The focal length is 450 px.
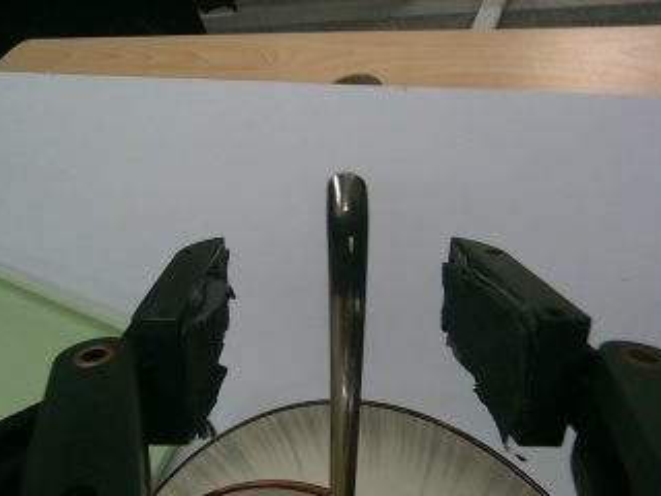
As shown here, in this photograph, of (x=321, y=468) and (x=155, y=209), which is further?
(x=155, y=209)

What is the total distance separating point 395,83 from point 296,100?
8.0 cm

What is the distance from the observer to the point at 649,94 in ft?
0.97

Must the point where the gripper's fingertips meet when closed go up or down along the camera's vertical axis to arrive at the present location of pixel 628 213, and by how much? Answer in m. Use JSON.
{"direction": "up", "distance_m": 0.023}

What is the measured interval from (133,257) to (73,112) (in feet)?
0.72

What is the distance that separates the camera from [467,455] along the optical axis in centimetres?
15.8

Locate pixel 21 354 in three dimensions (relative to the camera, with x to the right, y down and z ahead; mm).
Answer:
(-189, 65, 261)

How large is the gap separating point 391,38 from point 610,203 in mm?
240

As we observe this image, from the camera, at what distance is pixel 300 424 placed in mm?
179

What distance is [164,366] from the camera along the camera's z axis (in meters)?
0.07

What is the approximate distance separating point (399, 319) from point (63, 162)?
1.054ft

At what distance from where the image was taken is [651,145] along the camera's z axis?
0.824 ft

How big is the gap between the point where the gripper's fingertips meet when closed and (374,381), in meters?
0.12

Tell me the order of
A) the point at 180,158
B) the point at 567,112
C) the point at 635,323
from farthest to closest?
the point at 180,158 → the point at 567,112 → the point at 635,323

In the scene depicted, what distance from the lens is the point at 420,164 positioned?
0.913ft

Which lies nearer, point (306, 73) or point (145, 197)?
point (145, 197)

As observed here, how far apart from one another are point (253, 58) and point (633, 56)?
1.003 ft

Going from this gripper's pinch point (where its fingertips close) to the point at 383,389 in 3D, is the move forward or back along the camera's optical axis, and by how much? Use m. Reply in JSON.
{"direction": "forward", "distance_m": 0.097}

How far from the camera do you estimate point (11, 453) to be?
6.0 centimetres

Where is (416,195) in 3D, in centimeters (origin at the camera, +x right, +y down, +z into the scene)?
(4.9, -3.1, 26.6)

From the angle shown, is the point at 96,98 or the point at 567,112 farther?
the point at 96,98

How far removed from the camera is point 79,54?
53.1cm

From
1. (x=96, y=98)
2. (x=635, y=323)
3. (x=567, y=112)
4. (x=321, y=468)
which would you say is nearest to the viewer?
(x=321, y=468)

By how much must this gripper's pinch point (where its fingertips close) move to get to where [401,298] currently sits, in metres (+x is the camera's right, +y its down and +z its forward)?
(0.035, 0.019, 0.119)

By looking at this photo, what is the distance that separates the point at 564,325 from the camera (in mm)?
71

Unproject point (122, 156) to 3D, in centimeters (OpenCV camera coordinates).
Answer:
(-17.0, -7.5, 35.6)

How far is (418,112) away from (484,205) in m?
0.09
